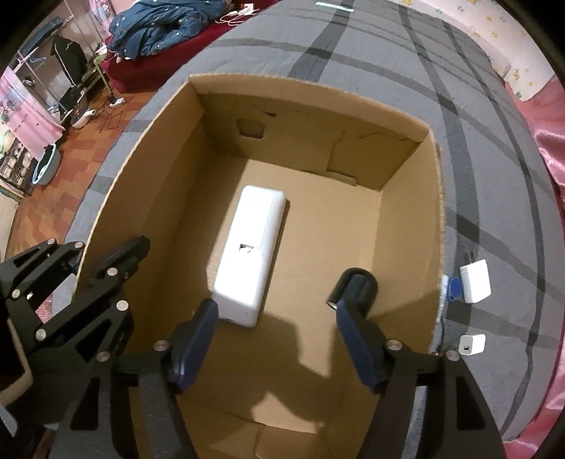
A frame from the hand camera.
> The spot at (449,232) and the spot at (349,394): which one is nearer to the camera?
[A] the spot at (449,232) [B] the spot at (349,394)
B
> Looking at this photo, is the spot at (303,234) or the spot at (361,279) farther from where the picture was taken?
[A] the spot at (303,234) [B] the spot at (361,279)
A
> Where along the depth axis is the spot at (273,335), counting from the camera?
[A] 12 inches [B] 5 inches [C] 8 inches
C
> Checking: how far is the spot at (307,406) from my camera right now?
[A] 7 inches [B] 15 inches
A
> What's the z-distance of the spot at (402,81) from the camera?
[A] 5 inches [B] 8 inches [C] 12 inches
C
